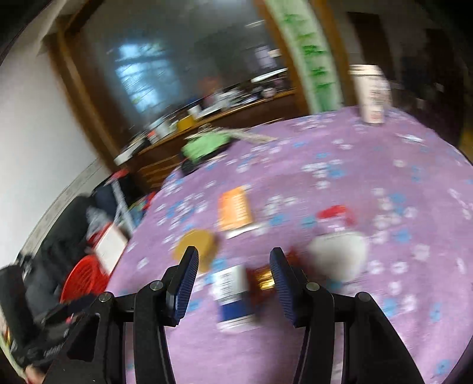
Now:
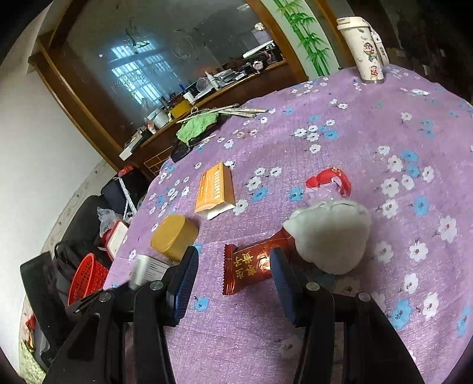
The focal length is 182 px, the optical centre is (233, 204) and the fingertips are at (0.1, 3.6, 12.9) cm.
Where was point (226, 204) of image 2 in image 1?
[248, 226]
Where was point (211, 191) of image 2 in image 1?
[234, 212]
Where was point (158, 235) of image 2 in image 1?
[180, 248]
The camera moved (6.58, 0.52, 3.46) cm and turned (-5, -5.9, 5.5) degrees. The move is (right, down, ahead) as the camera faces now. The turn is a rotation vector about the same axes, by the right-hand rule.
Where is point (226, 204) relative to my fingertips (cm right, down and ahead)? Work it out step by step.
Same point in image 1: (248, 226)
Lens distortion: small
Without the rotation = (248, 226) rotated by (5, 5.9, -5.5) degrees = (268, 208)
Disparity in x = 268 - 226 = 42 px
Pixels from centre = 268 - 233 = 35 px
Depth = (focal length × move right - pixels from centre × move ahead) / disparity = (182 × 6.58 - 35 × 3.46) / 42 = (1197.56 - 121.1) / 42 = 1076.46 / 42 = 25.6 cm
Right of the camera = (x - centre x) × depth / focal length = (226 - 233) × 25.6 / 182 = -1.0 cm
Down from the camera = (y - centre y) × depth / focal length = (204 - 204) × 25.6 / 182 = 0.0 cm
From the fingertips = (right, down, depth) - fingertips = (-1.0, 0.0, 25.6) - (0.1, 3.6, 12.9) = (-1.1, -3.6, 12.7) cm
If I closed now, would that point be between the fingertips? no
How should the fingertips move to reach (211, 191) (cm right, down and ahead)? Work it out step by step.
Same point in image 1: (234, 212)
Lens distortion: small
Without the rotation = (234, 212) rotated by (5, 5.9, -5.5) degrees = (253, 195)
Disparity in x = 253 - 211 = 42 px
Pixels from centre = 253 - 233 = 20 px
Depth = (focal length × move right - pixels from centre × move ahead) / disparity = (182 × 6.58 - 20 × 3.46) / 42 = (1197.56 - 69.2) / 42 = 1128.36 / 42 = 26.9 cm
Right of the camera = (x - centre x) × depth / focal length = (211 - 233) × 26.9 / 182 = -3.3 cm
Down from the camera = (y - centre y) × depth / focal length = (191 - 204) × 26.9 / 182 = -1.9 cm
From the fingertips = (right, down, depth) - fingertips = (-3.3, -1.9, 26.9) - (0.1, 3.6, 12.9) = (-3.4, -5.5, 14.0) cm
If I closed now, would that point be between the fingertips? no
